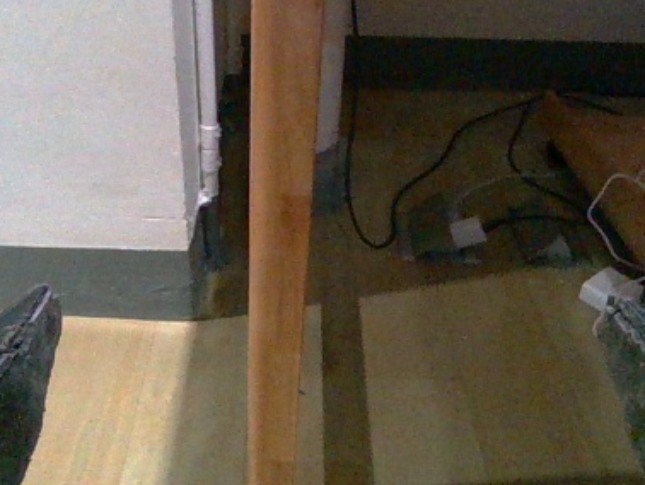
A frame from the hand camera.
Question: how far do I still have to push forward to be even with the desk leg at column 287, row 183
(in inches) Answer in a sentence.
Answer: The forward offset of the desk leg at column 287, row 183 from the gripper's fingertips along the gripper's pointing direction is 11.2 in.

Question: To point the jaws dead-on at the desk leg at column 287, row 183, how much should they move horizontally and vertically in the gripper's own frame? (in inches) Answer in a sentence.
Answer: It's 0.1 in to the right and 5.8 in down in the gripper's frame.

